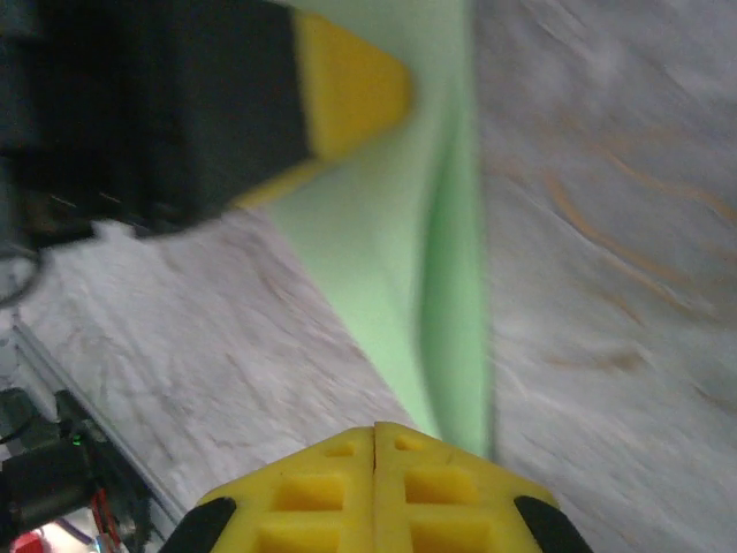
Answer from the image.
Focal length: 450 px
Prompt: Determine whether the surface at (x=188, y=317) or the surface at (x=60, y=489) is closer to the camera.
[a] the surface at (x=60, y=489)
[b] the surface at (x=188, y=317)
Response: [b] the surface at (x=188, y=317)

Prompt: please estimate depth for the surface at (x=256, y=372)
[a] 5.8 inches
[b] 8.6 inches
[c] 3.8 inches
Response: [b] 8.6 inches

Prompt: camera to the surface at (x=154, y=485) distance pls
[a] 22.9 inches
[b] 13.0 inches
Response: [b] 13.0 inches

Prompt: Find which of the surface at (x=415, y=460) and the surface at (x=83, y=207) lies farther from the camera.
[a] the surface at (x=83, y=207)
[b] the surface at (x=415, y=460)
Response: [a] the surface at (x=83, y=207)

